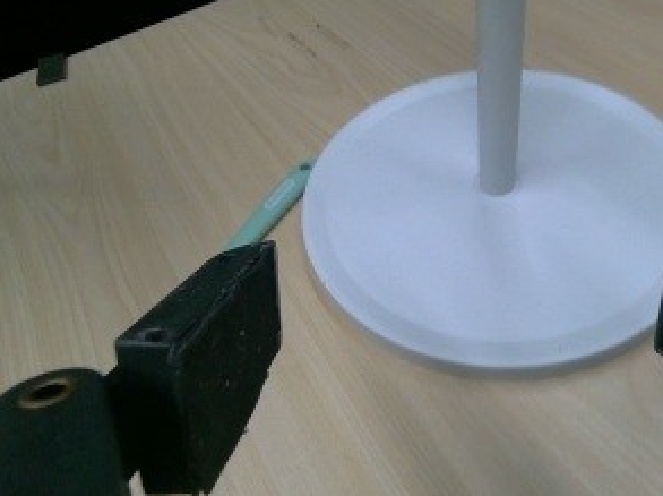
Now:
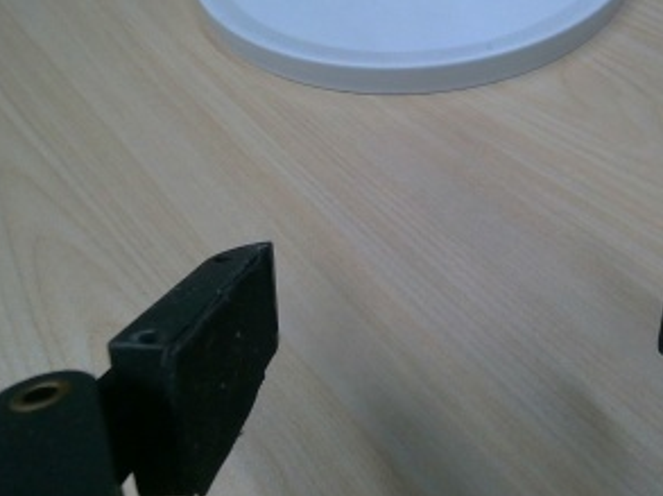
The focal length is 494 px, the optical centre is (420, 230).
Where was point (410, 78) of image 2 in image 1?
[486, 371]
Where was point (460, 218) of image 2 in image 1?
out of view
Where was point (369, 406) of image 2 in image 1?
out of view
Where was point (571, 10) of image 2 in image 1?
[640, 308]
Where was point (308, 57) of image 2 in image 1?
[398, 339]
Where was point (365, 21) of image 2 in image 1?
[449, 297]
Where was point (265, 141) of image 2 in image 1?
[355, 418]
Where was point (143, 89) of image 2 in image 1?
hidden
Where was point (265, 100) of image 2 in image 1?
[357, 368]
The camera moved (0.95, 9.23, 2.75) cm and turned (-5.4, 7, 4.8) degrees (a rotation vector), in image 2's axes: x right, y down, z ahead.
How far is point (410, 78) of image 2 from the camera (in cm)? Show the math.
In image 1: (486, 371)
Lens distortion: small
Corrected for the turn = (486, 371) rotated by (5.4, -7, -4.8) degrees = (434, 317)
Shift in y = 317 - 78 = 239 px
Pixels from centre = 317 - 230 = 87 px
Depth = (focal length * move down - pixels from centre * move ahead) / shift = (494 * 9.23 - 87 * 2.75) / 239 = (4559.62 - 239.25) / 239 = 4320.37 / 239 = 18.1 cm
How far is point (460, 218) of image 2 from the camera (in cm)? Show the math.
In image 1: out of view, so can't triangulate
Depth by eye: about 15.3 cm
